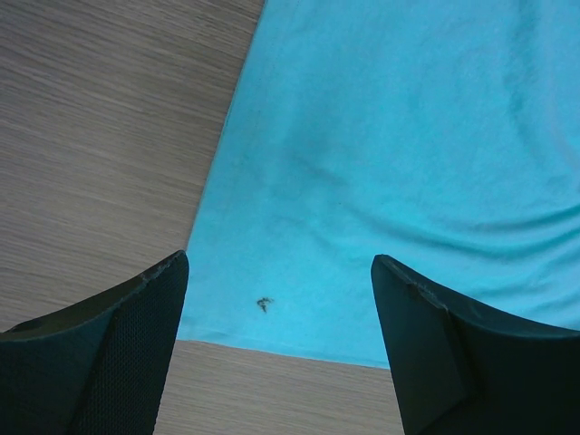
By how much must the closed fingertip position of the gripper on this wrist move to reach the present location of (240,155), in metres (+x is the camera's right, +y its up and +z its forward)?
(-0.031, 0.062, 0.094)

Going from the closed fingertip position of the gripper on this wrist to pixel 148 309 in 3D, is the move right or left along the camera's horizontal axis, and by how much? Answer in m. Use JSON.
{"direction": "left", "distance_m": 0.039}

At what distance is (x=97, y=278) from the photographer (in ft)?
0.83

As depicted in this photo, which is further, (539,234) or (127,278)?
(539,234)

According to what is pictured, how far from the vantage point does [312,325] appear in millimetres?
277

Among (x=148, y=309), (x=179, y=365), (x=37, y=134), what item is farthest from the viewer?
(x=179, y=365)

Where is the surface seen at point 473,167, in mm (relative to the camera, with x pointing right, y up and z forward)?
(134, 38, 260)

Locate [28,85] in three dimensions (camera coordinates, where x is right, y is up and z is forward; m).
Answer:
(-0.166, 0.085, 0.223)

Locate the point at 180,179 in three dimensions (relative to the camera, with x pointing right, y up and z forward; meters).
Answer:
(-0.075, 0.027, 0.244)

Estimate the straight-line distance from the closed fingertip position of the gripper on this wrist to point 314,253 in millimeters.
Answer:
116

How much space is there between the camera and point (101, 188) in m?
0.24

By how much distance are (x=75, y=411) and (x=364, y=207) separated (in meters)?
0.22

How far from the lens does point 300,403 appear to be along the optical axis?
29.1 cm

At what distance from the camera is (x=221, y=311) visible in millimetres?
267

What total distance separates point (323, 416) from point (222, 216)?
18.9 centimetres

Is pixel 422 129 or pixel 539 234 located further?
pixel 539 234

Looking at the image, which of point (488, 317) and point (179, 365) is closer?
point (488, 317)

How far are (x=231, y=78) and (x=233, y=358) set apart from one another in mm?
206

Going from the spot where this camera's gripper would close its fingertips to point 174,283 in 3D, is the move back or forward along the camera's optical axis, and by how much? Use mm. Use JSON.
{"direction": "back", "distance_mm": 18}

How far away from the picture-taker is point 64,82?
22.4 centimetres

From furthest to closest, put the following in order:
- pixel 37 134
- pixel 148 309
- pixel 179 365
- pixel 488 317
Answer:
1. pixel 179 365
2. pixel 37 134
3. pixel 148 309
4. pixel 488 317

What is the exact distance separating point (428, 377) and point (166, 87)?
22.1 centimetres

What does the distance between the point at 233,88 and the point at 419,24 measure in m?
0.13

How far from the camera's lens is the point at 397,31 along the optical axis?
0.23m

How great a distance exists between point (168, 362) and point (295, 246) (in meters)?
0.15

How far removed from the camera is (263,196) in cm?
25.1

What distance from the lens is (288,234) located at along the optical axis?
259 mm
